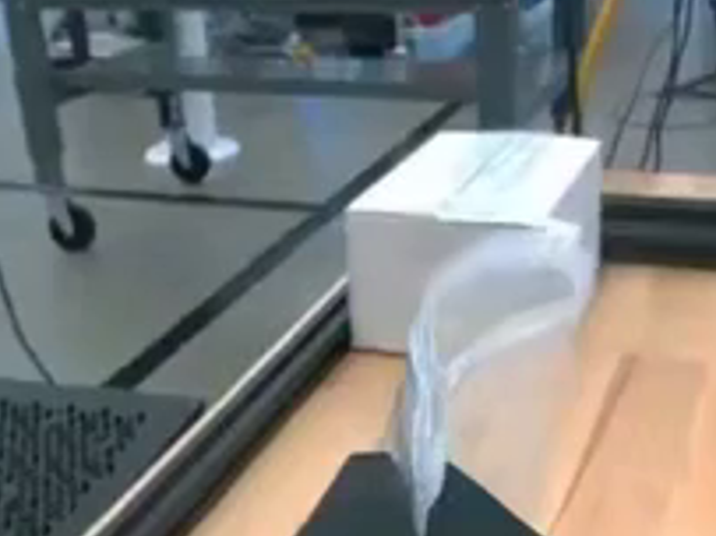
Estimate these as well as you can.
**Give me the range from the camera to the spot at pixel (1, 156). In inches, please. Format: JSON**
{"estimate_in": 144.1}

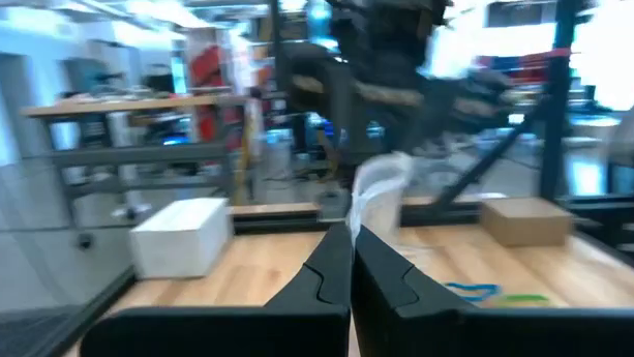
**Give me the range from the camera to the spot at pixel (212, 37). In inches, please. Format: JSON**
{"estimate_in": 141.1}

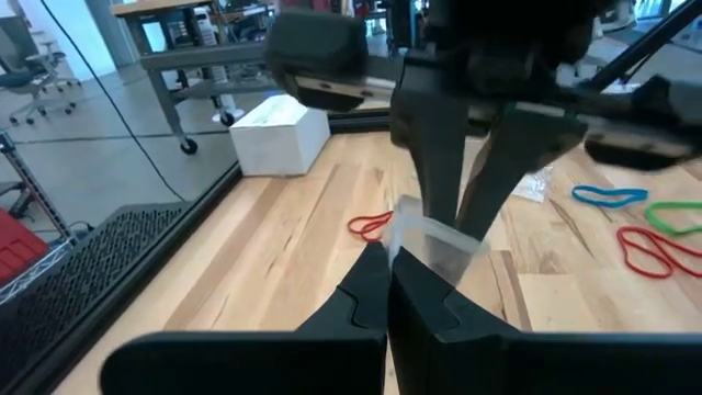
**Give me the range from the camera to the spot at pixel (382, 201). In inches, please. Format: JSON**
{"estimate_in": 17.5}

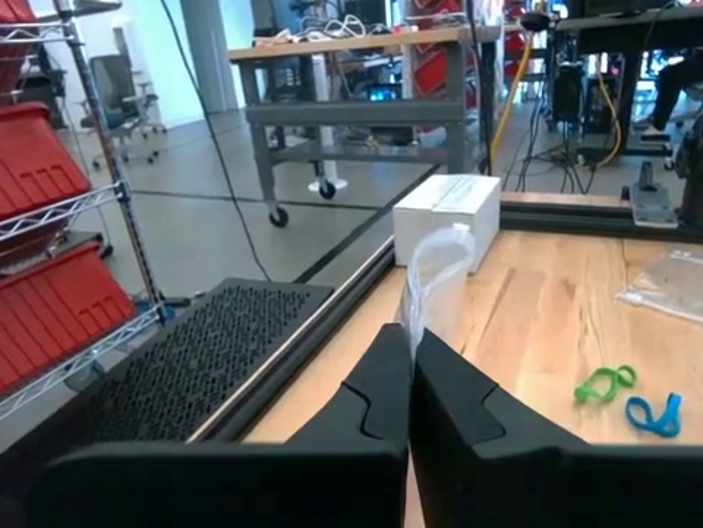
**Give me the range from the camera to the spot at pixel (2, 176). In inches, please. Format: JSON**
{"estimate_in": 37.5}

